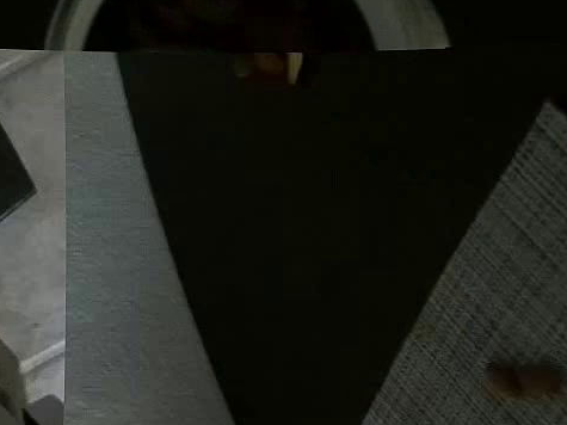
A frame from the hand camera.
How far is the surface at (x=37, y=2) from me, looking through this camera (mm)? about 266 millimetres
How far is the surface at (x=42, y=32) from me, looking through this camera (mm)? about 267 millimetres
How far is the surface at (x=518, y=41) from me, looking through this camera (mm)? about 226 millimetres
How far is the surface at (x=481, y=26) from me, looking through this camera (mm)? about 228 millimetres
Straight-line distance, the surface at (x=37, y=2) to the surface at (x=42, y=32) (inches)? about 0.4 inches
